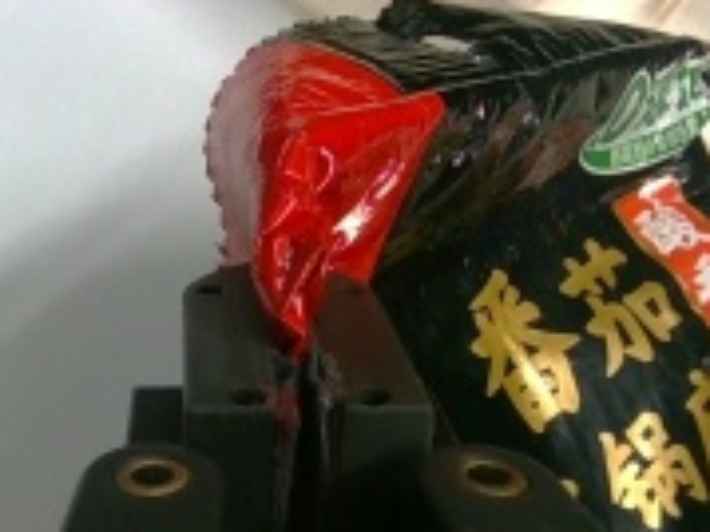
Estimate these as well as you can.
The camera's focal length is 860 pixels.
From the camera's point of view, is the spot at (652, 494) more than 2 inches away?
[A] No
[B] Yes
Answer: B
From the camera's point of view, is the spot at (612, 522) more than 11 inches away?
[A] Yes
[B] No
Answer: B
From the camera's point of view, is the spot at (696, 343) more than 4 inches away?
[A] No
[B] Yes
Answer: B
From the camera's point of view, is the spot at (89, 121) more than 20 inches away?
[A] Yes
[B] No
Answer: B
From the camera's point of view, is the spot at (315, 164) more than 5 inches away?
[A] No
[B] Yes
Answer: A
From the camera's point of view, is the spot at (295, 117) more than 7.4 inches away?
[A] Yes
[B] No
Answer: B
What's the z-distance of the spot at (652, 13) from the camera?
[A] 27.4 inches
[B] 13.5 inches
Answer: B
